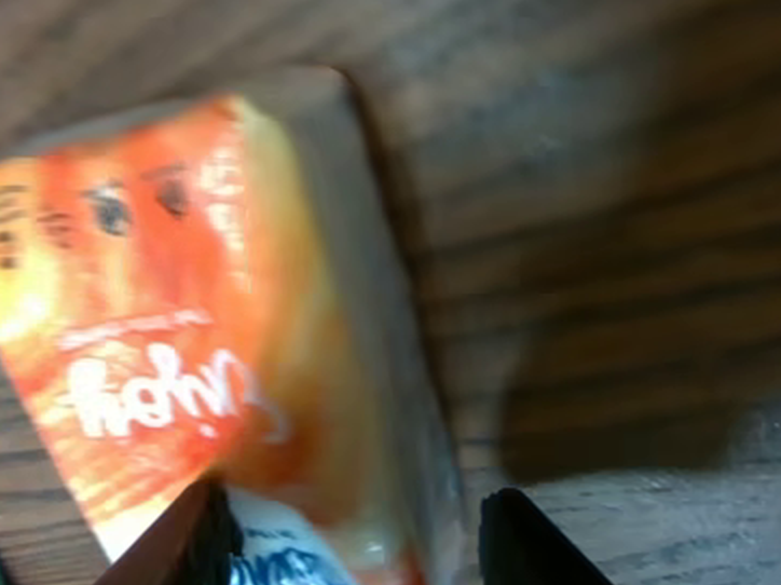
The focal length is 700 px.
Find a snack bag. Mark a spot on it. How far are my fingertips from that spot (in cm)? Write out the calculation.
Where the fingertips would meet: at (374, 522), depth ≈ 9.5 cm
Snack bag: at (197, 322), depth ≈ 8.0 cm
Forward = object depth - fingertip depth = 8.0 - 9.5 = -1.5 cm
Right of the fingertips ≈ -2.0 cm
Down from the fingertips ≈ -2.8 cm
Straight-line distance = sqrt(forward^2 + right^2 + down^2) = sqrt((-1.5)^2 + (-2.0)^2 + (-2.8)^2) = 3.8 cm
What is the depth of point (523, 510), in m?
0.083
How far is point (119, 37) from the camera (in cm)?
9.9
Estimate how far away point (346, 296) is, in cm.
8.0
